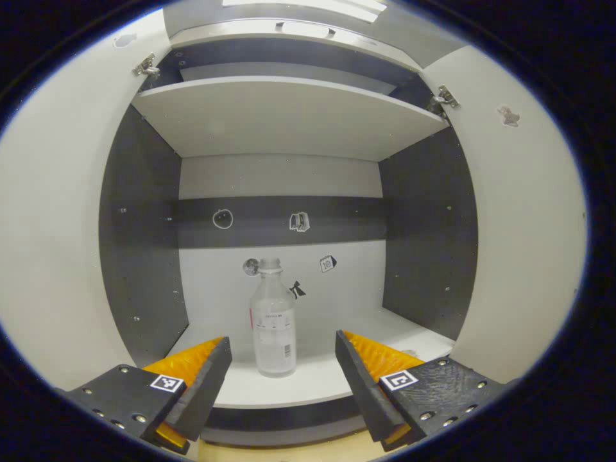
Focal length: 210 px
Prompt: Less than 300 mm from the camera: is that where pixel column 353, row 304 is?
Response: no

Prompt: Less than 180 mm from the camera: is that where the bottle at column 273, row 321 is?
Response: no

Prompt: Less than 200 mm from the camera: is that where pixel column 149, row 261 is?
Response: no

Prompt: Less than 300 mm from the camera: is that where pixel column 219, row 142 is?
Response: no

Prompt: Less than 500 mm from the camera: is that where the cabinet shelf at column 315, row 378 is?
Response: yes

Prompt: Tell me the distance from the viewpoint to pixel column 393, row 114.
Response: Its depth is about 279 mm.

